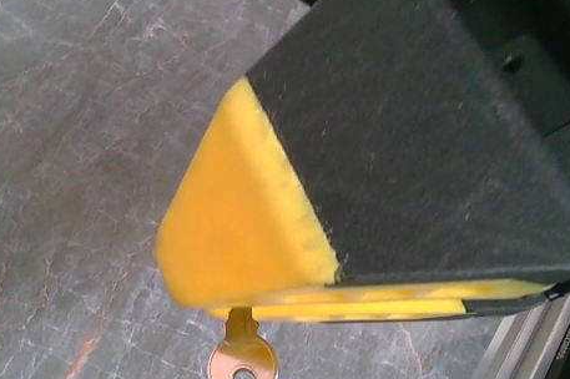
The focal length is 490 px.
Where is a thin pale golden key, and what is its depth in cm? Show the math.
Location: (245, 349)
Opposite edges: (209, 363), (264, 340)
Size in pixels = √((264 − 209)² + (363 − 340)²) = 60 px
Real size ≈ 1.2 cm
Depth = focal length × real size / size in pixels = 490 × 1.2 / 60 = 9.8 cm
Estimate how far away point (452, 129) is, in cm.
6.7
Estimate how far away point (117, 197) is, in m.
0.294
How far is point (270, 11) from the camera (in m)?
0.405
